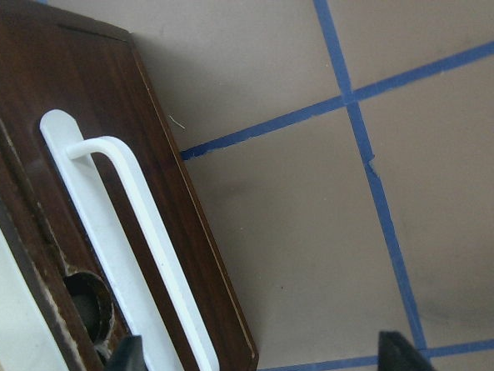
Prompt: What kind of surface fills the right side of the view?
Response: Beige tiles with blue lines

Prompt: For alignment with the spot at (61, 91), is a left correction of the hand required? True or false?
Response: true

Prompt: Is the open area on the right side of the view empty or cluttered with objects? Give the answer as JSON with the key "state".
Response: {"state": "empty"}

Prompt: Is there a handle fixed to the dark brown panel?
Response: Yes, there is.

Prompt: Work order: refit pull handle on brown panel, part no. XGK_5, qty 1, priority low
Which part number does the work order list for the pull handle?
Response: XGK_5

